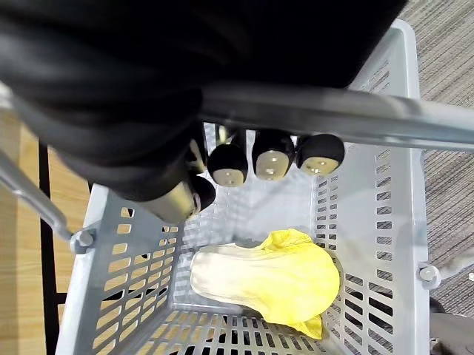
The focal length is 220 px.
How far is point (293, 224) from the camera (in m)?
0.328
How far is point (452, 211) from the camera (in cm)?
51.2
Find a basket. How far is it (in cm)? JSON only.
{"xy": [132, 303], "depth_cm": 21.6}
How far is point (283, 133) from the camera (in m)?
0.076
